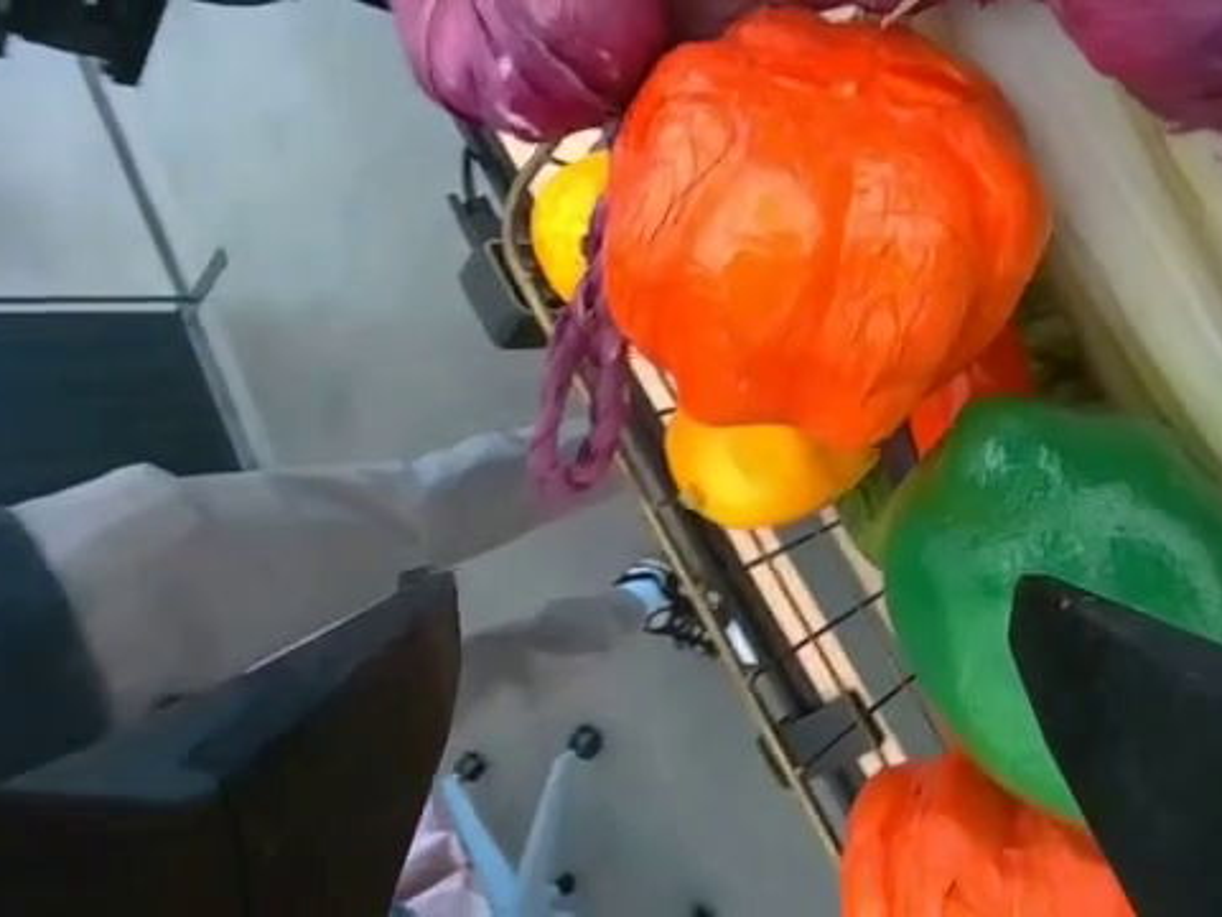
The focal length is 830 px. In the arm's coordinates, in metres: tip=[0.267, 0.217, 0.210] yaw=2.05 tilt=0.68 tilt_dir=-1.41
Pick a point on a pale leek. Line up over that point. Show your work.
Pale leek: pixel (1187, 255)
Going straight down, the gripper lands at: (878, 546)
Gap right in the picture ≈ 0.038 m
Gap up in the picture ≈ 0.048 m
Picture right, in the arm's axes = (cos(yaw), sin(yaw)) = (cos(2.05), sin(2.05)) = (-0.461, 0.887)
Picture up, in the arm's axes = (-sin(yaw), cos(yaw)) = (-0.887, -0.461)
Move = gap right · picture right + gap up · picture up = 0.038 · (-0.461, 0.887) + 0.048 · (-0.887, -0.461) = (-0.060, 0.012) m
Goal = tip + move = (0.267, 0.217) + (-0.060, 0.012) = (0.207, 0.229) m
Distance to move = √((-0.060)² + 0.012²) = 0.061 m
Lined up before the move (within 0.02 m)? 0.061 ≥ 0.02, so no
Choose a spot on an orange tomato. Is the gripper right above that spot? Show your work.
Orange tomato: pixel (818, 217)
Going straight down, the gripper lands at: (878, 546)
Gap right in the picture ≈ -0.002 m
Gap up in the picture ≈ 0.052 m
Picture right, in the arm's axes = (cos(yaw), sin(yaw)) = (cos(2.05), sin(2.05)) = (-0.461, 0.887)
Picture up, in the arm's axes = (-sin(yaw), cos(yaw)) = (-0.887, -0.461)
Move = gap right · picture right + gap up · picture up = -0.002 · (-0.461, 0.887) + 0.052 · (-0.887, -0.461) = (-0.045, -0.026) m
Goal = tip + move = (0.267, 0.217) + (-0.045, -0.026) = (0.222, 0.191) m
Distance to move = √((-0.045)² + (-0.026)²) = 0.052 m
Lined up (within 0.02 m)? 0.052 ≥ 0.02, so no
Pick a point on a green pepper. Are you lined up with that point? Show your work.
Green pepper: pixel (1022, 510)
Going straight down, the gripper lands at: (878, 546)
Gap right in the picture ≈ 0.023 m
Gap up in the picture ≈ 0.009 m
Picture right, in the arm's axes = (cos(yaw), sin(yaw)) = (cos(2.05), sin(2.05)) = (-0.461, 0.887)
Picture up, in the arm's axes = (-sin(yaw), cos(yaw)) = (-0.887, -0.461)
Move = gap right · picture right + gap up · picture up = 0.023 · (-0.461, 0.887) + 0.009 · (-0.887, -0.461) = (-0.019, 0.016) m
Goal = tip + move = (0.267, 0.217) + (-0.019, 0.016) = (0.248, 0.233) m
Distance to move = √((-0.019)² + 0.016²) = 0.025 m
Lined up (within 0.02 m)? 0.025 ≥ 0.02, so no
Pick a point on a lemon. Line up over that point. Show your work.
Lemon: pixel (752, 472)
Going straight down, the gripper lands at: (878, 546)
Gap right in the picture ≈ -0.060 m
Gap up in the picture ≈ -0.001 m
Picture right, in the arm's axes = (cos(yaw), sin(yaw)) = (cos(2.05), sin(2.05)) = (-0.461, 0.887)
Picture up, in the arm's axes = (-sin(yaw), cos(yaw)) = (-0.887, -0.461)
Move = gap right · picture right + gap up · picture up = -0.060 · (-0.461, 0.887) + (-0.001) · (-0.887, -0.461) = (0.029, -0.053) m
Goal = tip + move = (0.267, 0.217) + (0.029, -0.053) = (0.296, 0.164) m
Distance to move = √(0.029² + (-0.053)²) = 0.060 m
Lined up before the move (within 0.02 m)? 0.060 ≥ 0.02, so no
